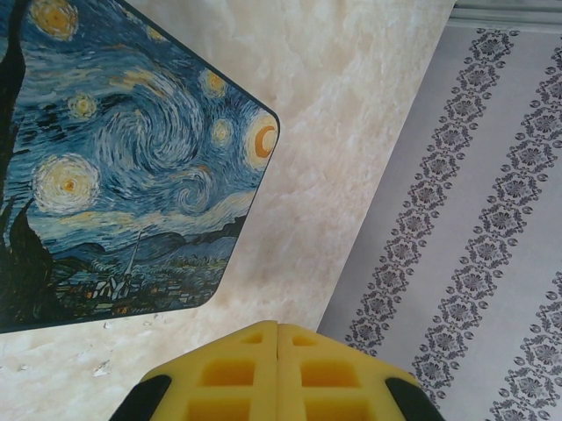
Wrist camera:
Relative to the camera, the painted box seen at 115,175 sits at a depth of 13.9 centimeters.
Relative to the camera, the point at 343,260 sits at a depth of 63.8 centimeters.
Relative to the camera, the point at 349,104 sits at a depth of 43.4 centimeters.
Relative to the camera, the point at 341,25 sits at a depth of 35.8 centimeters.
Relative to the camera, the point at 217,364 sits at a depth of 7.1 centimeters.
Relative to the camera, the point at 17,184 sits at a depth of 11.3 centimeters.
